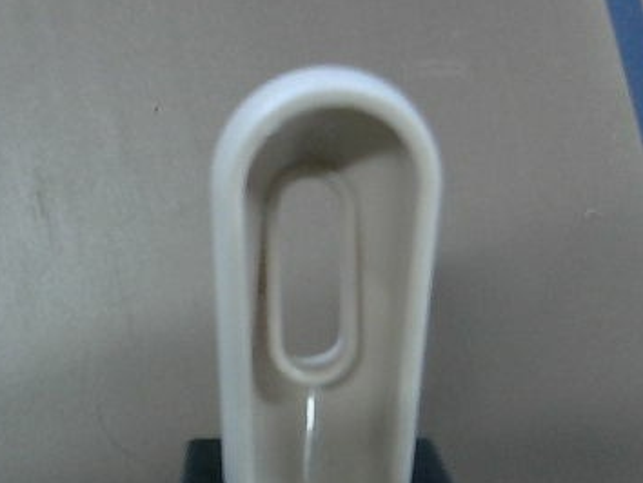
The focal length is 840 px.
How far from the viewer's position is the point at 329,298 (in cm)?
24.2

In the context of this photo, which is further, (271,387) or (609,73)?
(609,73)

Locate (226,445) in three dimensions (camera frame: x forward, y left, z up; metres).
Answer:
(0.136, 0.016, -0.034)

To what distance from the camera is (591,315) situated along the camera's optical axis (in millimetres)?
247

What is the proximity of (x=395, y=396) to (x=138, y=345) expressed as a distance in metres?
0.110

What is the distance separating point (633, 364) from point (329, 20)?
0.433 feet

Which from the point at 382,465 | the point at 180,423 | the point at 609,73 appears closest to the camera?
the point at 382,465

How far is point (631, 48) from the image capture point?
0.258 metres

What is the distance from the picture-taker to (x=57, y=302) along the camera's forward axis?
0.238m

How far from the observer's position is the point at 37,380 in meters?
0.235

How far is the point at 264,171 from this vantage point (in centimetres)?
14.4

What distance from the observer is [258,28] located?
25.1cm

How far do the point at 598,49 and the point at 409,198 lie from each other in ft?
0.438

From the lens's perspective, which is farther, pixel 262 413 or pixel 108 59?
pixel 108 59

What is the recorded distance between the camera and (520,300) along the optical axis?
0.809 ft

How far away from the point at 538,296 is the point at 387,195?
0.109 m

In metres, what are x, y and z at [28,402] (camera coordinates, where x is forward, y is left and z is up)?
(0.234, 0.084, -0.046)

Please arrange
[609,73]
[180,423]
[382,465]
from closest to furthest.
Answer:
1. [382,465]
2. [180,423]
3. [609,73]

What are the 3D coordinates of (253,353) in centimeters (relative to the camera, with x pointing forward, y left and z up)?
(15.2, 1.2, -2.0)

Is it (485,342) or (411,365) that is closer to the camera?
(411,365)

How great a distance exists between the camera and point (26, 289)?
0.238 m

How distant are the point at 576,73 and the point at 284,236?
0.098 metres

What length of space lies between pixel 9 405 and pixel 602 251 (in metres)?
0.176
